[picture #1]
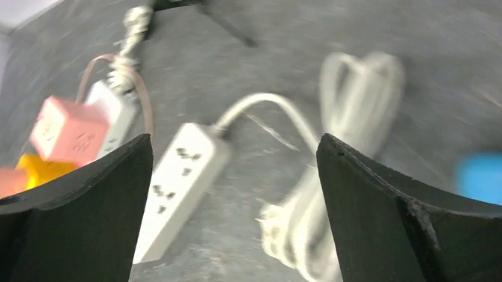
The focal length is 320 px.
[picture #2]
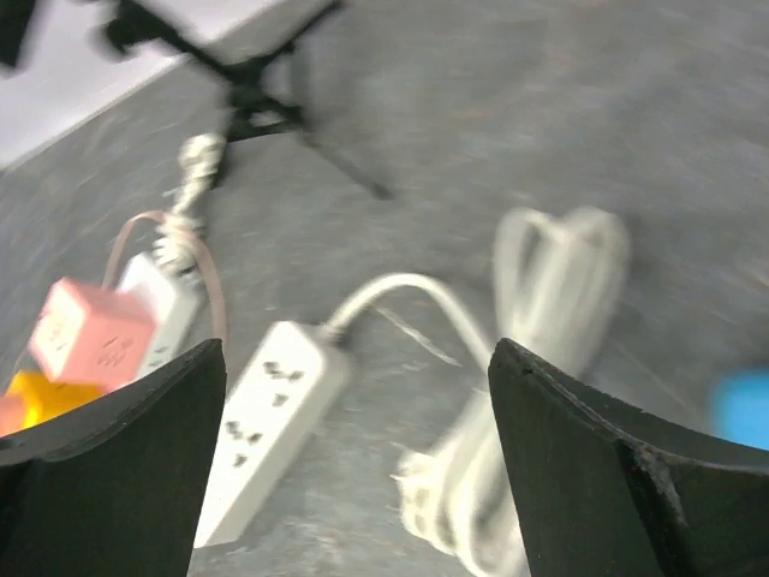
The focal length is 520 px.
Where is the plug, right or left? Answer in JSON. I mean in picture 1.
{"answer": "left"}
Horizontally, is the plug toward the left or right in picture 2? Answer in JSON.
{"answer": "left"}
